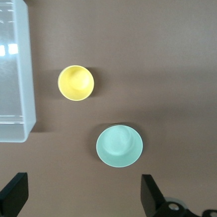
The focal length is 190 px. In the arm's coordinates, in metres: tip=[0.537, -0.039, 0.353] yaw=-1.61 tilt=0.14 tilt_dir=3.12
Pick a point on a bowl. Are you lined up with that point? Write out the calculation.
Bowl: at (118, 146)
Where the gripper would land: (92, 105)
Error right in the picture ≈ 0.071 m
Error up in the picture ≈ -0.118 m
Picture right, in the arm's axes = (cos(yaw), sin(yaw)) = (cos(-1.61), sin(-1.61)) = (-0.039, -0.999)
Picture up, in the arm's axes = (-sin(yaw), cos(yaw)) = (0.999, -0.039)
Move = error right × picture right + error up × picture up = 0.071 × (-0.039, -0.999) + (-0.118) × (0.999, -0.039) = (-0.121, -0.066) m
Target = tip + move = (0.537, -0.039) + (-0.121, -0.066) = (0.416, -0.105) m
Length of the move = √((-0.121)² + (-0.066)²) = 0.138 m
Lined up (within 0.02 m)? 0.138 ≥ 0.02, so no
